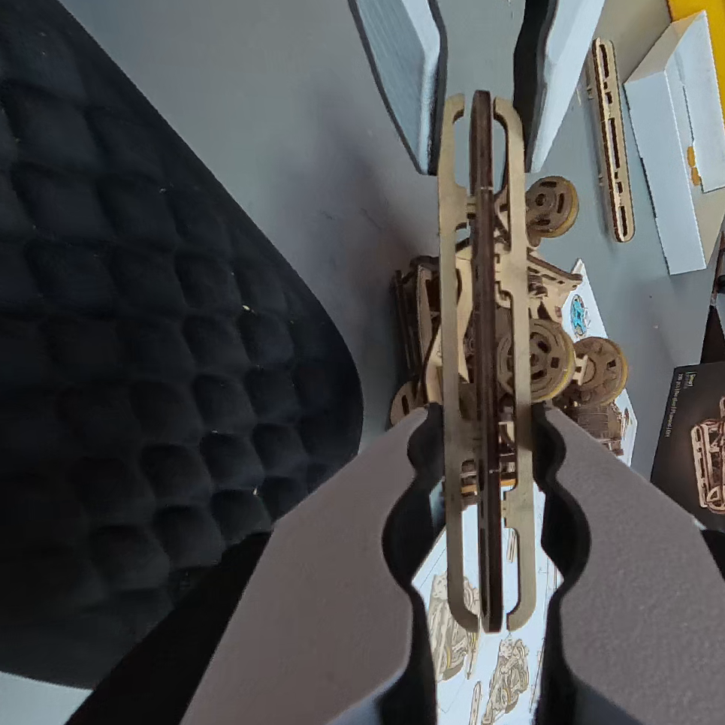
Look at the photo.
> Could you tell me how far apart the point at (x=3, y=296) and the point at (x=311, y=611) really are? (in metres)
0.102 metres.
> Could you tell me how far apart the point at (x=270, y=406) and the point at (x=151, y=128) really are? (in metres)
0.073 metres.
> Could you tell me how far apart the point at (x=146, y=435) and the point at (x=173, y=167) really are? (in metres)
0.067 metres.
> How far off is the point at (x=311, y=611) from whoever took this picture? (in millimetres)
80 millimetres.
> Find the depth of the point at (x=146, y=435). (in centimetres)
16.1 centimetres.
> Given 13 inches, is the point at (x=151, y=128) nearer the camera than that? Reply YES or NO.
YES.
